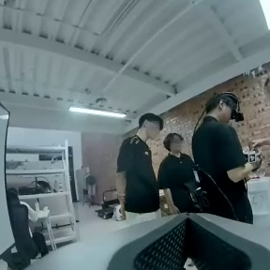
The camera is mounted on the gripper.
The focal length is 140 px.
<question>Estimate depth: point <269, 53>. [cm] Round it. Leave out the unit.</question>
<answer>133</answer>
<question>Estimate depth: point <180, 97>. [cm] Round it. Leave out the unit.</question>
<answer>292</answer>
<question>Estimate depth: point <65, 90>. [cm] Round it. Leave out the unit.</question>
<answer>294</answer>
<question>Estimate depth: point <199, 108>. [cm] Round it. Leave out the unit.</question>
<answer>254</answer>
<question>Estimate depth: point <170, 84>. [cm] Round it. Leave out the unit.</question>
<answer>295</answer>
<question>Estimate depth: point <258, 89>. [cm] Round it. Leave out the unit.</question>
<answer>156</answer>
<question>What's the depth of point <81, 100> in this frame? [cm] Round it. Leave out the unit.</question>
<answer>339</answer>
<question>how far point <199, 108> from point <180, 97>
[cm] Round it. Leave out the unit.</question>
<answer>56</answer>
